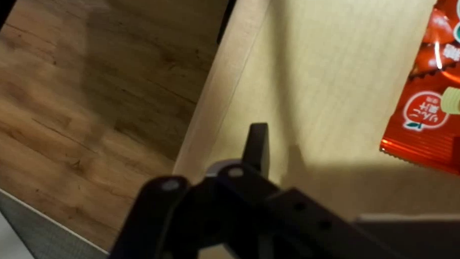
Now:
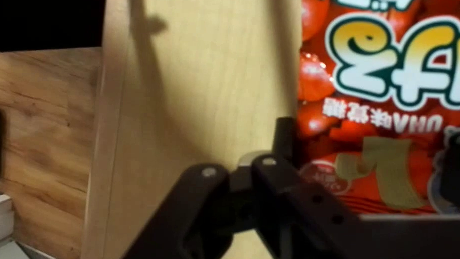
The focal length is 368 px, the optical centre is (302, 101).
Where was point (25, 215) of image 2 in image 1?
out of view
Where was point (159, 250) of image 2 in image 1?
on the gripper
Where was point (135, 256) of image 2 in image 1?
on the gripper
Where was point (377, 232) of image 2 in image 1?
on the gripper
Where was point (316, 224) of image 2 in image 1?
on the gripper
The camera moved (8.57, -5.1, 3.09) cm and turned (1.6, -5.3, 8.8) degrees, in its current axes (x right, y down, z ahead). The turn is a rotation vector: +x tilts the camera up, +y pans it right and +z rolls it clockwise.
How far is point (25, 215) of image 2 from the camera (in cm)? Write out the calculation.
In image 1: out of view, so can't triangulate
Depth by eye ≈ 135.0 cm
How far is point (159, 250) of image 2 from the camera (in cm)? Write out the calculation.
In image 1: it moves with the camera, so can't triangulate
Depth by eye ≈ 8.2 cm
